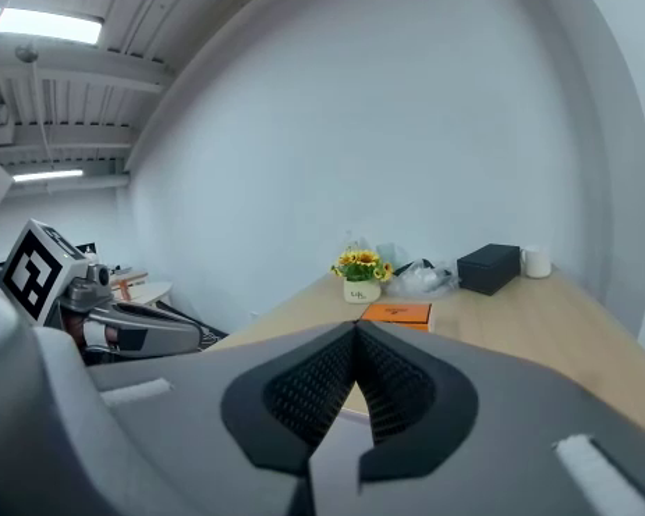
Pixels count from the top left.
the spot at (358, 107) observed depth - 75.8 cm
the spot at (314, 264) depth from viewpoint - 114.6 cm
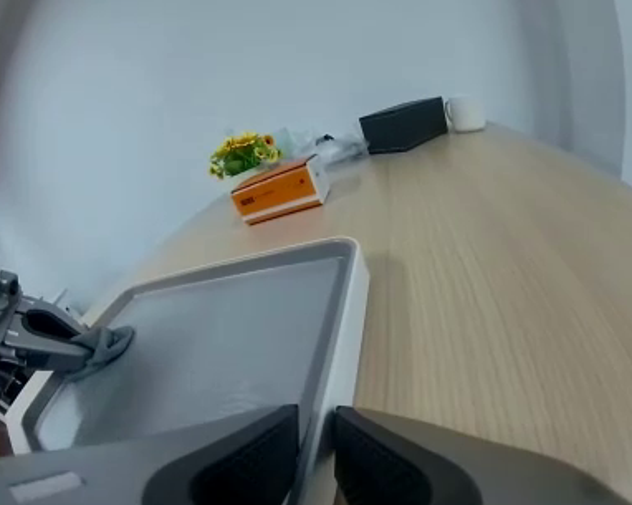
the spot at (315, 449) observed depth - 8.9 cm
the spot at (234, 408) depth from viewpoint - 12.6 cm
